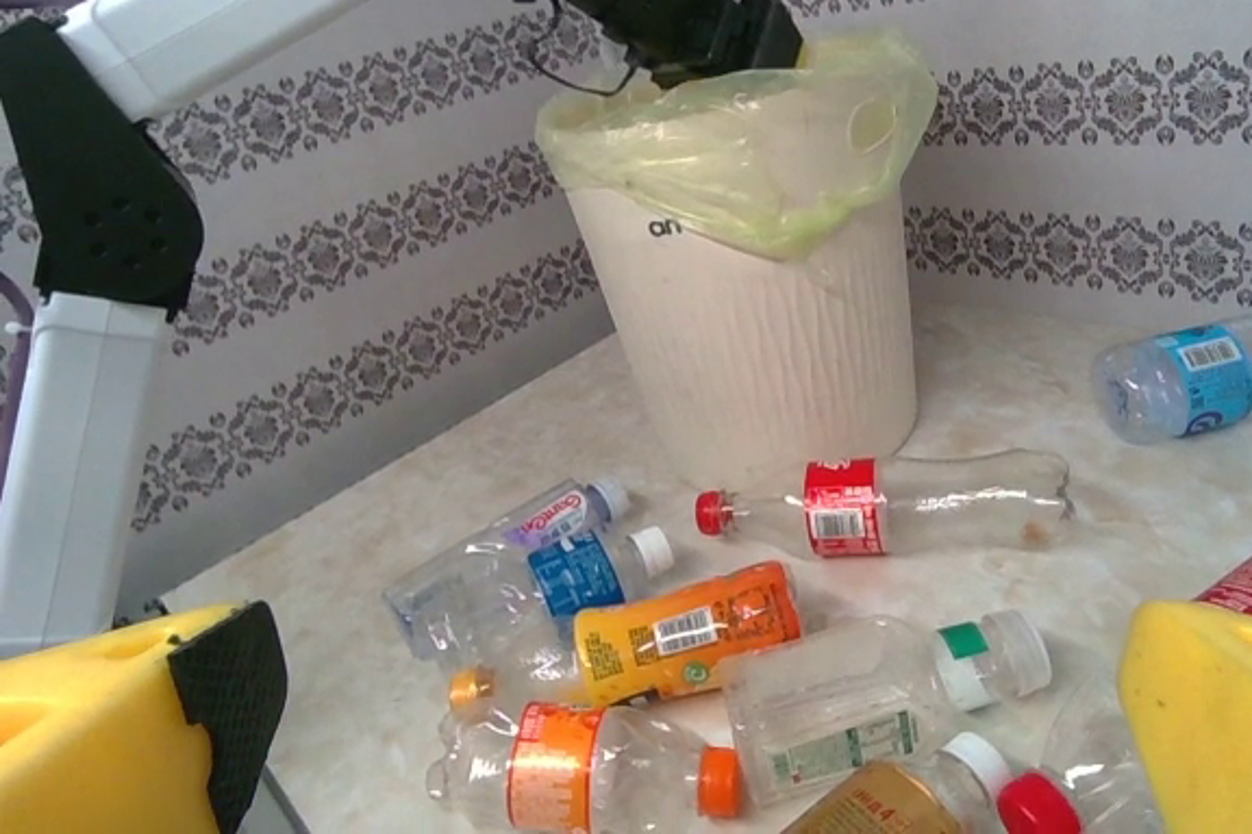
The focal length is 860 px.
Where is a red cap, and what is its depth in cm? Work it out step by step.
Location: (1031, 802)
Edge pixels: (998, 802), (1070, 802)
Apparent size = 1070 - 998 = 72 px
Actual size: about 2.8 cm
Distance from the camera = focal length * actual size / apparent size = 860 * 2.8 / 72 = 33.4 cm
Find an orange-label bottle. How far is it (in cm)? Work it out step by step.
Location: (659, 648)
Edge pixels: (581, 667), (795, 610)
Apparent size = sqrt((795 - 581)^2 + (667 - 610)^2) = 221 px
Actual size: about 12.1 cm
Distance from the camera = focal length * actual size / apparent size = 860 * 12.1 / 221 = 47.1 cm
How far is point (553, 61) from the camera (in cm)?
99.1
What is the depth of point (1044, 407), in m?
0.675
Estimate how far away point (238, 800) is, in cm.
8.7
